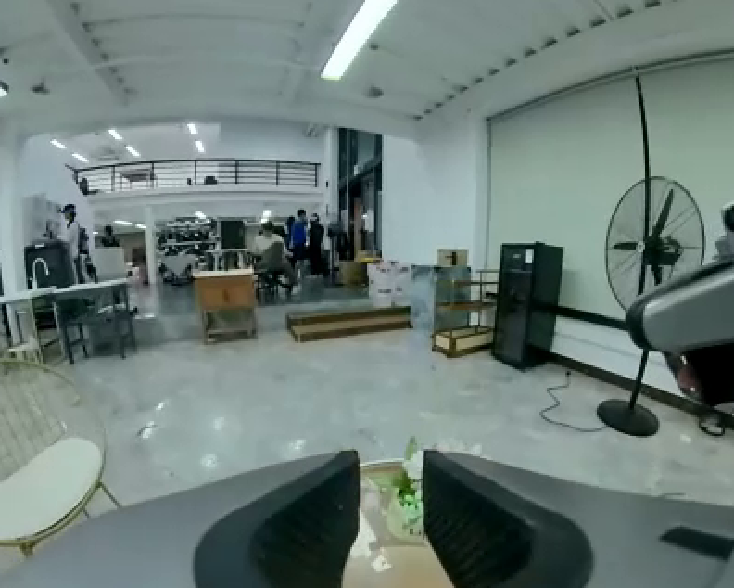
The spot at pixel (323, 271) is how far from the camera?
roughly 22.8 feet
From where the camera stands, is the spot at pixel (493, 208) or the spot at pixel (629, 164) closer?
the spot at pixel (629, 164)
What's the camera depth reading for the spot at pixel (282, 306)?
roughly 11.7 feet
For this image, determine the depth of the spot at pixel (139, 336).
roughly 9.4 feet
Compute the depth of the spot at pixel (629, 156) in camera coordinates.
roughly 5.3 feet
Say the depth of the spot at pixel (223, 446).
roughly 4.2 feet
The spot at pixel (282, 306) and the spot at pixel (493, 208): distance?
roughly 9.4 feet
